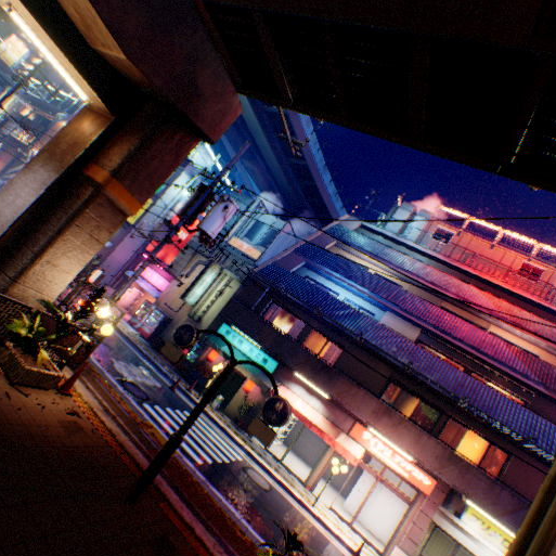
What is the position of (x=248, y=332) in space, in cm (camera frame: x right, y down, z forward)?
(-163, 303, 1927)

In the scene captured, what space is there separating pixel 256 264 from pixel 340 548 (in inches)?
641

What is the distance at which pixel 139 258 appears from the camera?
27916mm

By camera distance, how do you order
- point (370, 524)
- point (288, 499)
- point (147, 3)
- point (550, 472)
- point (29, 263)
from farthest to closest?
1. point (370, 524)
2. point (288, 499)
3. point (29, 263)
4. point (147, 3)
5. point (550, 472)

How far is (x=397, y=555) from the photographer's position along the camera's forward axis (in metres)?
14.2

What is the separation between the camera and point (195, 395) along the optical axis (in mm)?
18419

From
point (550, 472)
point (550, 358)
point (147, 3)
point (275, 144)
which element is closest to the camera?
point (550, 472)

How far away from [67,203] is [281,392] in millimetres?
13374

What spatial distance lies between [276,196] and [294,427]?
36261mm

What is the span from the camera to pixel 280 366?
19091mm

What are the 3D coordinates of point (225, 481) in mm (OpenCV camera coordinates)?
(-1722, 6748, 11320)

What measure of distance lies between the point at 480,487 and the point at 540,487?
11329 millimetres

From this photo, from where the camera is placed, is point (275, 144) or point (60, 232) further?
point (275, 144)

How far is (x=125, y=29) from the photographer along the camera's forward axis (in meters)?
7.12

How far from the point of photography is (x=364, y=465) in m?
16.5

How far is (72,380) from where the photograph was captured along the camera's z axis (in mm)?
8340

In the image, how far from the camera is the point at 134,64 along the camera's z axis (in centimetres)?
757

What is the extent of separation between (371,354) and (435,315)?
180 inches

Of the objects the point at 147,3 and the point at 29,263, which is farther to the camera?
the point at 29,263

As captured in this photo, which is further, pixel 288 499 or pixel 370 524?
pixel 370 524

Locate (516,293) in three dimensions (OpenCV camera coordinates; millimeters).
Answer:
(15228, 984, 22311)

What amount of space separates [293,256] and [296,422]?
37.1 ft

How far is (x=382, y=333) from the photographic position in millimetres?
18098
